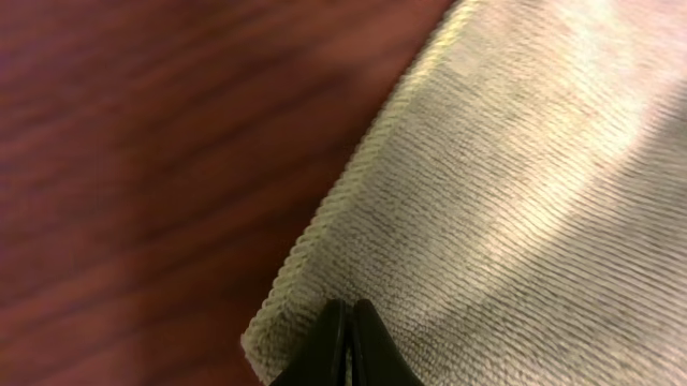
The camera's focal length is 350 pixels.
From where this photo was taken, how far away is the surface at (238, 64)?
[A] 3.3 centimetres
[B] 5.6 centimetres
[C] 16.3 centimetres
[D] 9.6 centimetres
D
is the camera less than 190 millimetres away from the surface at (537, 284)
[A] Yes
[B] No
A
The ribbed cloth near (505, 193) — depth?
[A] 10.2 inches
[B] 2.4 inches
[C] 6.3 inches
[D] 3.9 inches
D
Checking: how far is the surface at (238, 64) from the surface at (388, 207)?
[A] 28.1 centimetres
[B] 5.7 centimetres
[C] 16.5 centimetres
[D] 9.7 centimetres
B
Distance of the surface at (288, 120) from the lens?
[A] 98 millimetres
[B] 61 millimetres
A
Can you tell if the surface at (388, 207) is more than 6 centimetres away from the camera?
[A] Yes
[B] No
A
